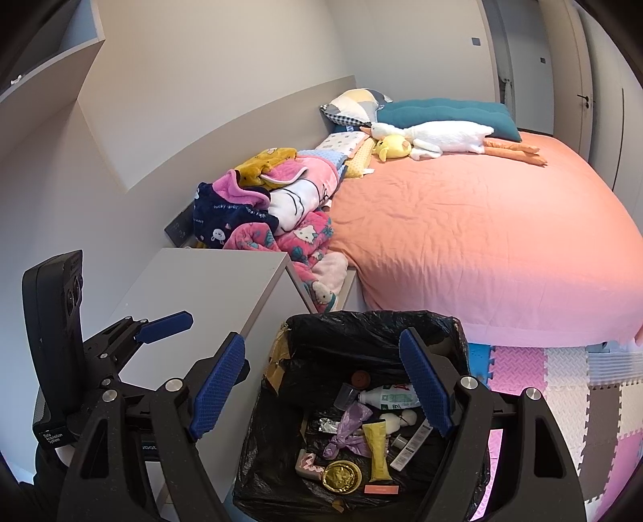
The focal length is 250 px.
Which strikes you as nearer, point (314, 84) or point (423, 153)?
point (423, 153)

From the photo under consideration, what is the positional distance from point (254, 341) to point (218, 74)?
3.355 ft

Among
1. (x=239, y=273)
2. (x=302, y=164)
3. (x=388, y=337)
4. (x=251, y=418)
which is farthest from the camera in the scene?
(x=302, y=164)

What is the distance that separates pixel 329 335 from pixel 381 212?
624mm

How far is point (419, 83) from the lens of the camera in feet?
6.106

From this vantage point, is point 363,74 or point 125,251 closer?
point 125,251

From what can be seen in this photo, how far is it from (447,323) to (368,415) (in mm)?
256

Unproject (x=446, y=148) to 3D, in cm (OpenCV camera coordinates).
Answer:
(69.0, -68.1, 112.9)

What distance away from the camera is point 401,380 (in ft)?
1.624

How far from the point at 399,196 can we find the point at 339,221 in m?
0.282

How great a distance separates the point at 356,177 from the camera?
1168mm

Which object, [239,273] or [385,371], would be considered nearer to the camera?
[239,273]

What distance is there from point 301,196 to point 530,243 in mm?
823

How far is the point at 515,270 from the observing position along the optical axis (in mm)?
589

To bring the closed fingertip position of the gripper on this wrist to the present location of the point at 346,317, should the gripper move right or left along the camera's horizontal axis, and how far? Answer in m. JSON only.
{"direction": "right", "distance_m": 0.041}

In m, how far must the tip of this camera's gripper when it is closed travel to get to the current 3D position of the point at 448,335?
0.302

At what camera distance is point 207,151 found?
0.762 meters

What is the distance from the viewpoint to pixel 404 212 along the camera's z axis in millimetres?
885

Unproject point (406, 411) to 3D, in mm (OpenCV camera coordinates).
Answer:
(171, 286, 419)

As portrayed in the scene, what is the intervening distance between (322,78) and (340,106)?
1.096 ft

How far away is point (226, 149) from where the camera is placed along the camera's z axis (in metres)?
0.837

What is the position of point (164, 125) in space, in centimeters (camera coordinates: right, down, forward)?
(-51.4, -47.0, 57.7)

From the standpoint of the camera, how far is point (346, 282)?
778mm

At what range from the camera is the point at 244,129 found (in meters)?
0.903

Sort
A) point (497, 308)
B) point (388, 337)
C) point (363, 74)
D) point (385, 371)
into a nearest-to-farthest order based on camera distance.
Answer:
point (388, 337), point (385, 371), point (497, 308), point (363, 74)

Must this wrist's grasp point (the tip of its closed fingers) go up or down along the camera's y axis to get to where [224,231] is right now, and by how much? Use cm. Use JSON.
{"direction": "up", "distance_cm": 14.6}

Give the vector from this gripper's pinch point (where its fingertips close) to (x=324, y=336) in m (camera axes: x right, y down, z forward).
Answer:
(0.003, 0.086, 0.318)
